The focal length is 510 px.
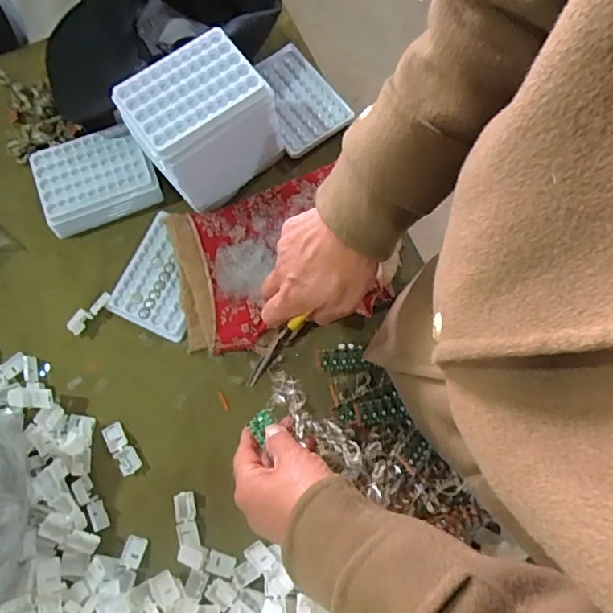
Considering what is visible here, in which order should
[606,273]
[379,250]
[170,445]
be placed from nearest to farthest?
[606,273] → [379,250] → [170,445]

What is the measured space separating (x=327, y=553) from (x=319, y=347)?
10.82 inches

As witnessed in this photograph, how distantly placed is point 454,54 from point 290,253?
0.591ft

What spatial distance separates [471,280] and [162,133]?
35.5 cm

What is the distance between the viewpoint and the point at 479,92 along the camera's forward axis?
0.30 metres

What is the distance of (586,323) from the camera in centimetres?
17.3

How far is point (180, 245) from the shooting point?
0.54m

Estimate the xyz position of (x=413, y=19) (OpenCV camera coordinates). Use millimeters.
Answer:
(318, -850, 1503)

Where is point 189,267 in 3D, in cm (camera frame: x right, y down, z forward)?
(-12.5, -4.2, 54.0)

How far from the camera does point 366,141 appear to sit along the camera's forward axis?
1.108 feet

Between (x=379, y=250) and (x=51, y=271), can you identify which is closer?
(x=379, y=250)

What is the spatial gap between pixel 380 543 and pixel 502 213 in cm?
19.6

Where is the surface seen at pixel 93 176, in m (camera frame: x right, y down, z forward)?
(-0.236, -0.144, 0.563)

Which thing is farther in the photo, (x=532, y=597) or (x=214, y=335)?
(x=214, y=335)

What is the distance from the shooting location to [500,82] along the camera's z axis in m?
0.30

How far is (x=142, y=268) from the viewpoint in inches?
22.19

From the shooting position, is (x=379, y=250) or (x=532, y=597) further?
(x=379, y=250)

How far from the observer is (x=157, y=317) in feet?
1.81

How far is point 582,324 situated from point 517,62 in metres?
0.20

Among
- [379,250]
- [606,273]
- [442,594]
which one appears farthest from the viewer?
[379,250]

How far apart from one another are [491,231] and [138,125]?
0.38 metres

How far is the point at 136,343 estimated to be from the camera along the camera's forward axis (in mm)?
548

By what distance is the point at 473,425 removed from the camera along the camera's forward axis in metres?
0.22
